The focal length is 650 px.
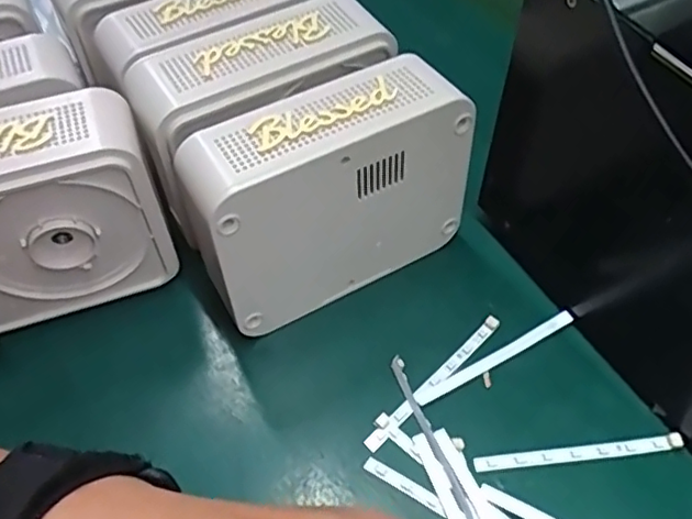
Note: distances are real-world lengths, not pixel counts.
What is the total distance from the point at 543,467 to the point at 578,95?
179 mm

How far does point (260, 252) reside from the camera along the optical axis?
0.276 m

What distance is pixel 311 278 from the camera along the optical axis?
30.8 centimetres

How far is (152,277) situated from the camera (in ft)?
1.075

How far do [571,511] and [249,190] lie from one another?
18.3 cm

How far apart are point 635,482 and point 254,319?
178 mm

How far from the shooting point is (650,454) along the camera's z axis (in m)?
0.279

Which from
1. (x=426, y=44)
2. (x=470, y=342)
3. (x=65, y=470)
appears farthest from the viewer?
(x=426, y=44)

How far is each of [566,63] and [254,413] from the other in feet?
0.733

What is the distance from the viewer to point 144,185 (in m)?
0.280

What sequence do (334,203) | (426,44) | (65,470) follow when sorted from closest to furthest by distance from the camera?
(65,470), (334,203), (426,44)

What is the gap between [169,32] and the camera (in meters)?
0.309

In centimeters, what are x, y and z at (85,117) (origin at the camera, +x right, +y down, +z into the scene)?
(-10.9, -5.9, 27.3)

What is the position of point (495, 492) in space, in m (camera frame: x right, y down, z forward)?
(0.061, 0.095, 0.268)

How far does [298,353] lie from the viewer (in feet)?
1.044

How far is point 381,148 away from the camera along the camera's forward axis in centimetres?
27.0

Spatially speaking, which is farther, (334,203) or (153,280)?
(153,280)

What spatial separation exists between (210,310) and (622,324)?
0.202 metres

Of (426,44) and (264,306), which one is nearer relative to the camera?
(264,306)

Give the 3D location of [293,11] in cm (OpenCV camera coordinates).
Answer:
(-2.5, -11.8, 31.1)

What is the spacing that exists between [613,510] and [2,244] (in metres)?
0.276

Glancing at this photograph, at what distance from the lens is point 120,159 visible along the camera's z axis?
0.870 feet

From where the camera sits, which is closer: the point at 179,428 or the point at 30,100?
the point at 30,100
